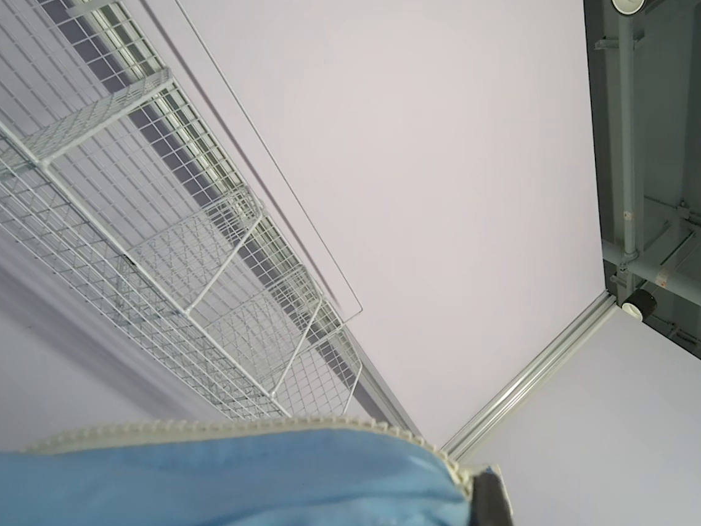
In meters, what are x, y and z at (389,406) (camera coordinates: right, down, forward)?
(0.069, 0.219, 0.682)

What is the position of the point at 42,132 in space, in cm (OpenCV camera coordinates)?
(-22.3, -9.2, 38.1)

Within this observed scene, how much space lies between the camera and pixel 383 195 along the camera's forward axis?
1.754 ft

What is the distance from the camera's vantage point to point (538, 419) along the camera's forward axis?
0.803 meters

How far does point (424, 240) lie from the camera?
1.937 ft

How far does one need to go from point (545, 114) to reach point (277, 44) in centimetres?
41.0

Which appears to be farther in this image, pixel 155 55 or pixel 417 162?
pixel 417 162

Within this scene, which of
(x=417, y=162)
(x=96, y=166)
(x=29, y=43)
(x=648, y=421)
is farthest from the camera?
(x=648, y=421)

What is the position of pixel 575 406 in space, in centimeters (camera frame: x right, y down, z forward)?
(47.1, 28.3, 78.6)

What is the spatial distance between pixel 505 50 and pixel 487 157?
0.441 ft

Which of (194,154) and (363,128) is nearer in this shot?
(194,154)

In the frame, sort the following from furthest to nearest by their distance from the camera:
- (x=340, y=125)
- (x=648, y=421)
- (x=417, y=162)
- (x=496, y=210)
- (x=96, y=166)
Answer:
(x=648, y=421)
(x=496, y=210)
(x=417, y=162)
(x=340, y=125)
(x=96, y=166)

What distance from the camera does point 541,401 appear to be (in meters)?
0.826

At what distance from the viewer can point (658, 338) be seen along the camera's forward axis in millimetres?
788

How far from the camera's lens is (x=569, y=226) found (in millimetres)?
733

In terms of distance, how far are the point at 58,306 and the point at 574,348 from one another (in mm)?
887

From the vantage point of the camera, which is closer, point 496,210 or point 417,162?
point 417,162

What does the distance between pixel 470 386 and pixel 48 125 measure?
0.682 m

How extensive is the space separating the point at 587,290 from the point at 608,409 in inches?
9.69

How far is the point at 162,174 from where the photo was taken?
0.449 m

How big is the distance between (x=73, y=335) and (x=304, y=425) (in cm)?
45.6

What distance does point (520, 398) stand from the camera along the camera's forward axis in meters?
0.841

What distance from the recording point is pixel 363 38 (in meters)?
0.453
